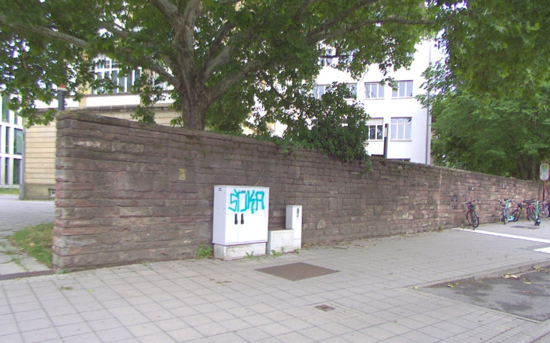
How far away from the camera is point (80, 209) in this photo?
592 cm

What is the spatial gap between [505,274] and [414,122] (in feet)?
97.7

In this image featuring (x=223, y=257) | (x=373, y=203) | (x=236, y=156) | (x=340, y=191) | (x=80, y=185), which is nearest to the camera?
(x=80, y=185)

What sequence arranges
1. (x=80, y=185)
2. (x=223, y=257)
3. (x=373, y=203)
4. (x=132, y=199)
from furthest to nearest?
1. (x=373, y=203)
2. (x=223, y=257)
3. (x=132, y=199)
4. (x=80, y=185)

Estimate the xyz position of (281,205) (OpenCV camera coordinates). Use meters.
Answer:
(0.13, 0.73, 9.24)

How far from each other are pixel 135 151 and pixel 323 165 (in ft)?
16.8

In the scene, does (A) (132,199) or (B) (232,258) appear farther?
(B) (232,258)

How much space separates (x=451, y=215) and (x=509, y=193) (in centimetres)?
823

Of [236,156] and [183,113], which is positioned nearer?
[236,156]

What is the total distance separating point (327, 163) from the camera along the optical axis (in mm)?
10526

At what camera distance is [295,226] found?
9113mm

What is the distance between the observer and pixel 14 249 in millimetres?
6961

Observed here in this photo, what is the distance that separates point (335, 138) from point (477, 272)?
4313mm

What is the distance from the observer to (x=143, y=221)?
671cm

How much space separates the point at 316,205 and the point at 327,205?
0.46 metres

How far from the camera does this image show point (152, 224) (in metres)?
6.84

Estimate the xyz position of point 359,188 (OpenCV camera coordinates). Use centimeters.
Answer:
(231, 47, 1159)

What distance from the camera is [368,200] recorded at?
11929 mm

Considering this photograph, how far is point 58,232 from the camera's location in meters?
5.85

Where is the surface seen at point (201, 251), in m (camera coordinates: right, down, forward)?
(-1.40, 1.47, 7.57)

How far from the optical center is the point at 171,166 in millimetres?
7138

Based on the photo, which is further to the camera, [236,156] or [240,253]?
[236,156]

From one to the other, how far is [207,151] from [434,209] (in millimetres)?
10459
